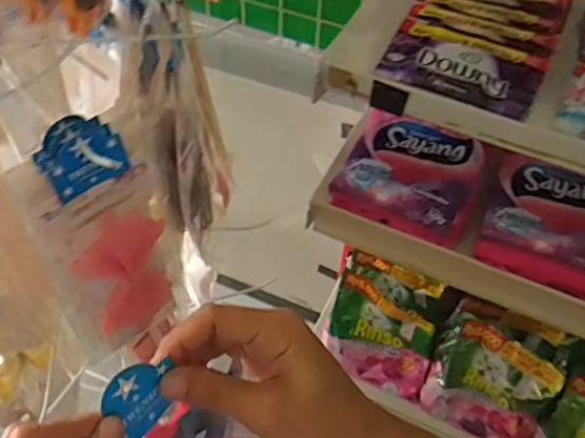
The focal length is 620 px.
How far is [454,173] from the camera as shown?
1.874 ft

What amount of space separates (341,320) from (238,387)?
20.66 inches

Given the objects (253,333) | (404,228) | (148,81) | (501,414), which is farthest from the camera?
(501,414)

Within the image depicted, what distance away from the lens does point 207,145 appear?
65.2 centimetres

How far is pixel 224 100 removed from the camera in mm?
1123

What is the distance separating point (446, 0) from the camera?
51.2 centimetres

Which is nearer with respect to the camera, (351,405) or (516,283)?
(351,405)

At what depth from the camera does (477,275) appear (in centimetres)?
55.5

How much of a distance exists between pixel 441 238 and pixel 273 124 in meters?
0.640

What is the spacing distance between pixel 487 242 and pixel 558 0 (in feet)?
0.690

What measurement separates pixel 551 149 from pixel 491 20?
4.98 inches

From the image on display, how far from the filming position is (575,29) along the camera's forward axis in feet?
1.655

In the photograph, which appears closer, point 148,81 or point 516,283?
point 148,81

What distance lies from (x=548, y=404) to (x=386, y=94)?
481 millimetres

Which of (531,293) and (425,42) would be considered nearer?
(425,42)

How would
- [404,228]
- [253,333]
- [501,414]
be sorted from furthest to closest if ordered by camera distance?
[501,414]
[404,228]
[253,333]

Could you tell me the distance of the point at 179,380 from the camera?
1.006 ft

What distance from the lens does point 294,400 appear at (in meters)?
0.315

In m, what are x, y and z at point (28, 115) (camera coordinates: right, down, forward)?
(-0.261, -0.104, 0.596)

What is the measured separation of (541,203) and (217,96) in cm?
70.1

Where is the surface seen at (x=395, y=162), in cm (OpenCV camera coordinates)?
(9.6, -5.4, 58.2)

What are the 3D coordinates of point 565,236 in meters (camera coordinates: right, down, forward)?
(0.233, 0.014, 0.537)

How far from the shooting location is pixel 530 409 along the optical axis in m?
0.757
